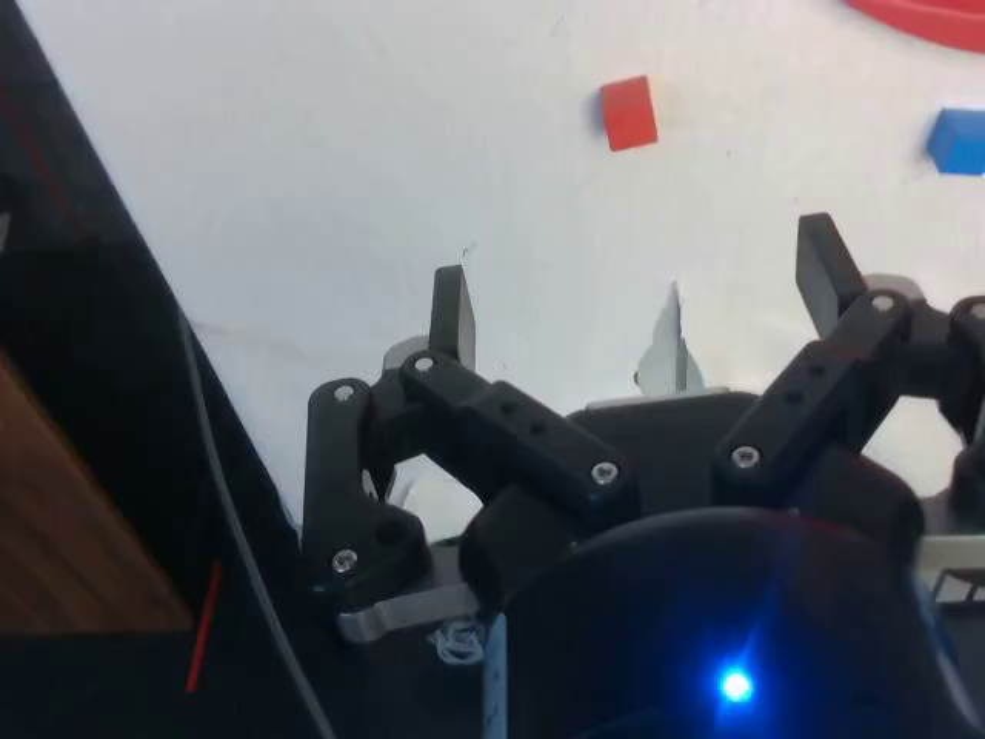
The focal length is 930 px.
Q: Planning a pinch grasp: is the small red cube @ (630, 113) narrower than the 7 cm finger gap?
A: Yes.
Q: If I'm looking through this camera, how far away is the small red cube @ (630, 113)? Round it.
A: 56 cm.
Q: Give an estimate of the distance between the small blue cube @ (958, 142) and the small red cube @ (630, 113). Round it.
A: 20 cm.
